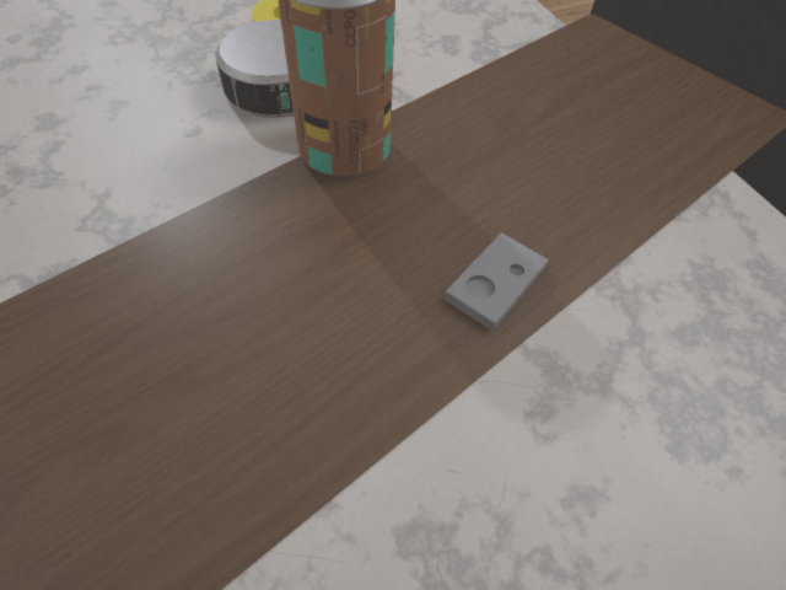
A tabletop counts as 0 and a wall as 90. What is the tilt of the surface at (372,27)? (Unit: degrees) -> 90°.
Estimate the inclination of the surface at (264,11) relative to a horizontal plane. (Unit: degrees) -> 0°.
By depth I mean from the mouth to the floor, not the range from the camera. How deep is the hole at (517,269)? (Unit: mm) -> 4 mm.
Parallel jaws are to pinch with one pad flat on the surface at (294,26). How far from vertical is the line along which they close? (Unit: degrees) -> 90°.
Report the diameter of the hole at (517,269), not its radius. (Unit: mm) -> 9 mm.
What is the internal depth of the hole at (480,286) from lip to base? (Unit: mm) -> 4 mm.
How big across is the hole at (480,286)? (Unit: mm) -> 17 mm.
